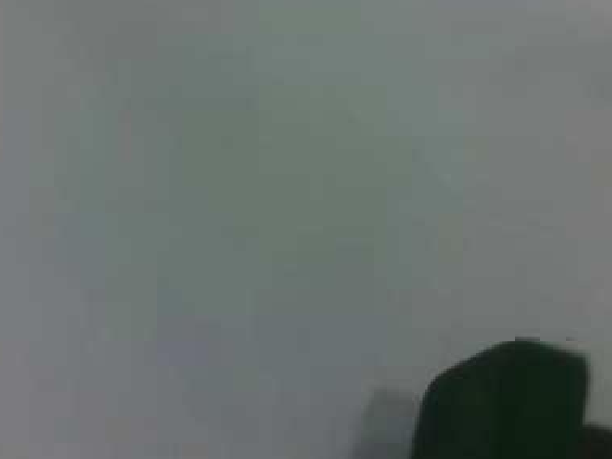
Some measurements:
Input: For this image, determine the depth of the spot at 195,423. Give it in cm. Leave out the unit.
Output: 28.7
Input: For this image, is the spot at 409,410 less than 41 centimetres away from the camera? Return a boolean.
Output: true
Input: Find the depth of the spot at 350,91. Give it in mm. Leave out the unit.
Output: 330
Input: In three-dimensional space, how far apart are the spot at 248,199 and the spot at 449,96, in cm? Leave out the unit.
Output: 7.6
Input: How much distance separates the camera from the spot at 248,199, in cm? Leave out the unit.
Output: 31.5
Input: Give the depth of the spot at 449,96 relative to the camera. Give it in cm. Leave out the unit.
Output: 32.8
